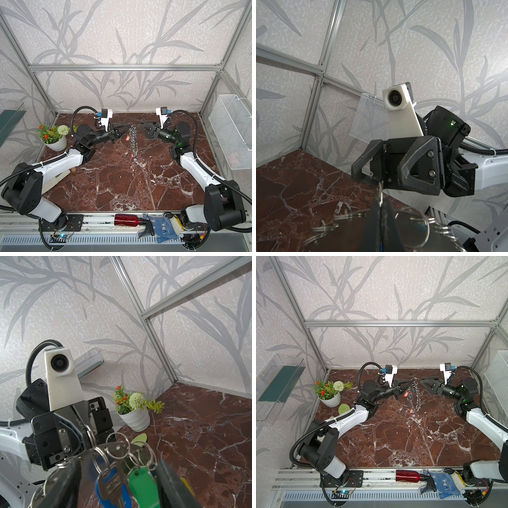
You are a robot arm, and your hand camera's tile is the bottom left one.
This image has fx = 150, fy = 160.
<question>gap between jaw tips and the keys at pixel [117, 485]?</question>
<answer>approx. 1.1 inches</answer>
